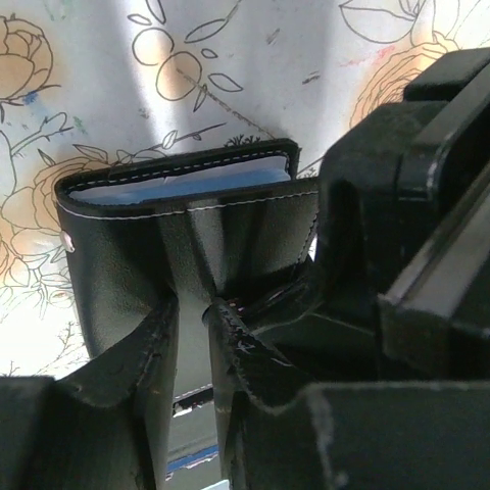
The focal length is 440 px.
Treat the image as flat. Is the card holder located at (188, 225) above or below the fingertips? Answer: In the image, the card holder located at (188, 225) is above the fingertips.
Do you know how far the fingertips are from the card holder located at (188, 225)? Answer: Close to 3.7 cm.
